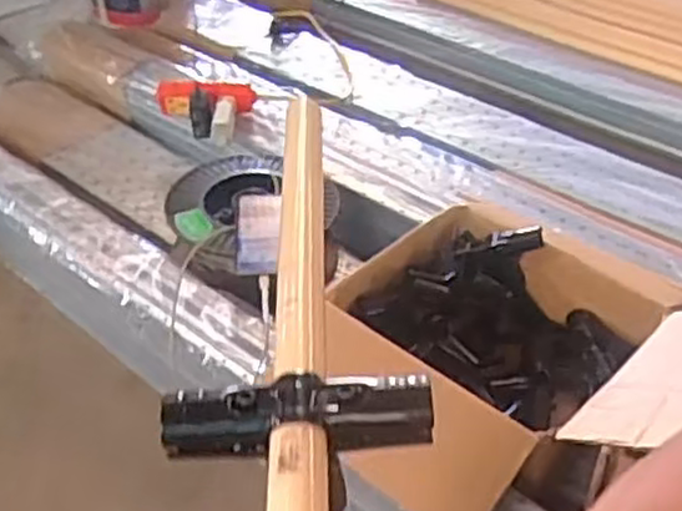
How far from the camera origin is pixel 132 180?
1436mm

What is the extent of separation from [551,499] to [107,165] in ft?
2.848

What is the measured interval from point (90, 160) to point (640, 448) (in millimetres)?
1004

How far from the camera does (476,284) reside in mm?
1091

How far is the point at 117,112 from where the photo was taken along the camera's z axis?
1598 mm

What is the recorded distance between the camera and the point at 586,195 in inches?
56.66

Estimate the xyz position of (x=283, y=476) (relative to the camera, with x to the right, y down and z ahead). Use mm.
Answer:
(-25, 98, 395)

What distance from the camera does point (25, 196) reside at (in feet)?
4.168

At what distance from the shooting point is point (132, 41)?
1638 mm

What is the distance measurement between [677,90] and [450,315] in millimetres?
889

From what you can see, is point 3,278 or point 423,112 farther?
point 423,112

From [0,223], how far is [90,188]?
18.1cm

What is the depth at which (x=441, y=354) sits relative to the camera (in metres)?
1.058

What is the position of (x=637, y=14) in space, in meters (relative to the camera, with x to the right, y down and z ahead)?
(0.623, -0.506, 1.843)

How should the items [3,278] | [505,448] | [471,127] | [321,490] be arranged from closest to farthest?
1. [321,490]
2. [505,448]
3. [3,278]
4. [471,127]

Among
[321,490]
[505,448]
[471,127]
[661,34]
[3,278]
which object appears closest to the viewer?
[321,490]

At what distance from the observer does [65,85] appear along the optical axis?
5.389ft

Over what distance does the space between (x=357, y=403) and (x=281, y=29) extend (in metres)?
1.535

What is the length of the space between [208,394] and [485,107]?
50.55 inches

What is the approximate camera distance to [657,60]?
1.738 meters

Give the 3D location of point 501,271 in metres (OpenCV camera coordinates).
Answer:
(0.204, 0.020, 1.118)

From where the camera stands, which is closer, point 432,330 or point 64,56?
point 432,330

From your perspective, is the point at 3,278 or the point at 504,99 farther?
the point at 504,99
